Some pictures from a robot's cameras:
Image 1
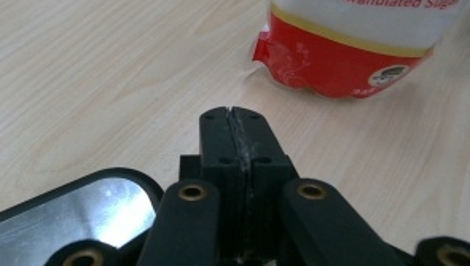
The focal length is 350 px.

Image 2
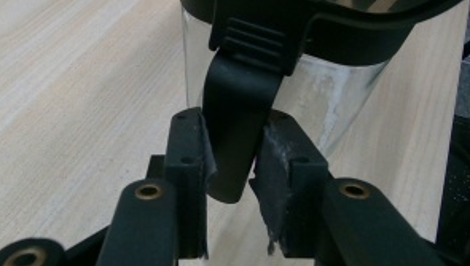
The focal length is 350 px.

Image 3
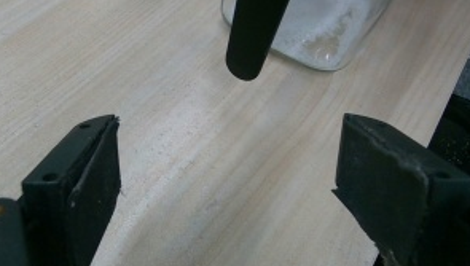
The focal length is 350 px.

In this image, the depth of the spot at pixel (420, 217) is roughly 2.8 in.
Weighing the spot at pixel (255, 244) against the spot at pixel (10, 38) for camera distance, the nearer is the spot at pixel (255, 244).
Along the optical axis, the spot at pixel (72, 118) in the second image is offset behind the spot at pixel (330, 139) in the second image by 1.2 in.
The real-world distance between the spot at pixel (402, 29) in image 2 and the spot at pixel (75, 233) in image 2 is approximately 5.2 in.
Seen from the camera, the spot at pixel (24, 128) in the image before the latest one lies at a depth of 6.2 in.
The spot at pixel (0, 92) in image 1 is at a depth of 8.9 in.
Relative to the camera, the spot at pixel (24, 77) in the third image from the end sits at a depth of 9.2 in.
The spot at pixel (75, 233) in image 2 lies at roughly 5.3 in from the camera.
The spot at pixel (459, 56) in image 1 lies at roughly 10.7 in from the camera.
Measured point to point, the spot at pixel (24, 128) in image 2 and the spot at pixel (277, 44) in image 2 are 5.5 in apart.
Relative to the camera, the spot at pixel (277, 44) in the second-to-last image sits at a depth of 3.0 in.
